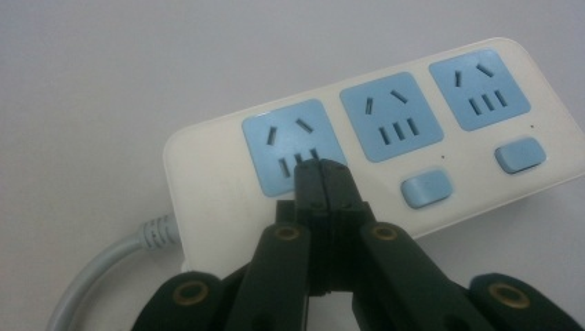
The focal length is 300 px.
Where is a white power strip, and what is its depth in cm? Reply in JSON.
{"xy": [450, 128], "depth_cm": 12.2}
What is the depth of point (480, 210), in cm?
11.2
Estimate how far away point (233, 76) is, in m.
0.16
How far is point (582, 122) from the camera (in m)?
0.16
